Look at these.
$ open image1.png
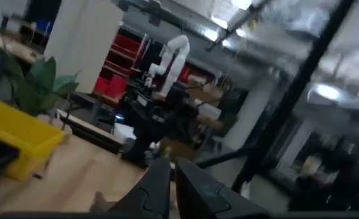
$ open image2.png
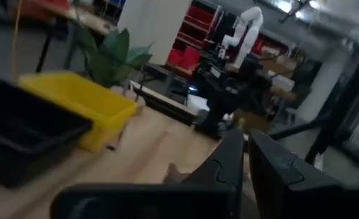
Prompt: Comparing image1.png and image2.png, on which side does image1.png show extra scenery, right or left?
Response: right

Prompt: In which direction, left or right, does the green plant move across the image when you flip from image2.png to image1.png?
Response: left

